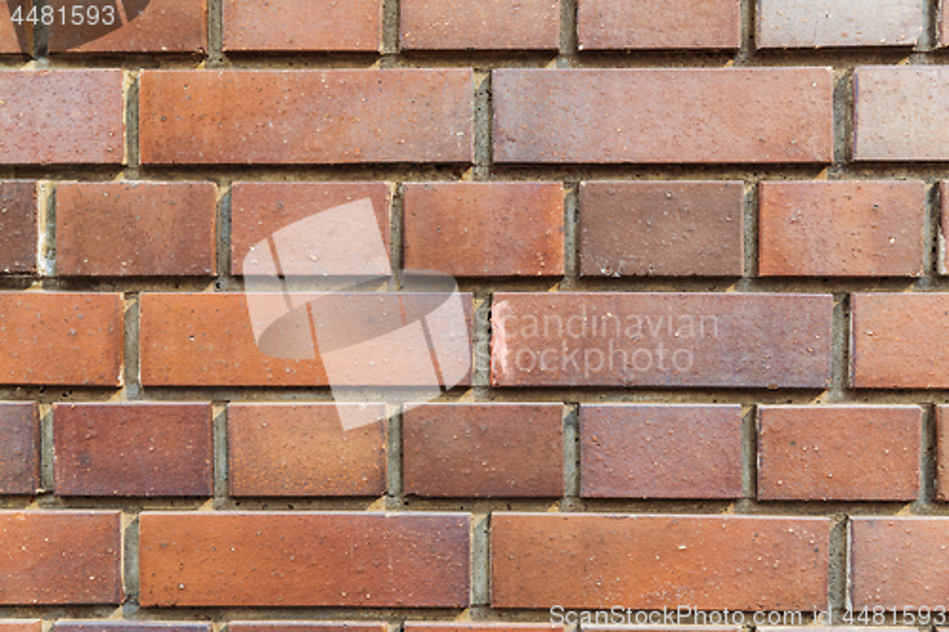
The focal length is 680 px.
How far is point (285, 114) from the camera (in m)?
0.538
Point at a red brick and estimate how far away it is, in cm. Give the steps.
Position in the image: (663, 114)
Opposite edges: (496, 118), (830, 114)
Size in the image = √((830 - 496)² + (118 - 114)²) = 334 px
Real size ≈ 26.2 cm
Depth = focal length · real size / size in the image = 680 · 26.2 / 334 = 53.3 cm
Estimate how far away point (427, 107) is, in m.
0.538
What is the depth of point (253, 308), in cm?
54.0
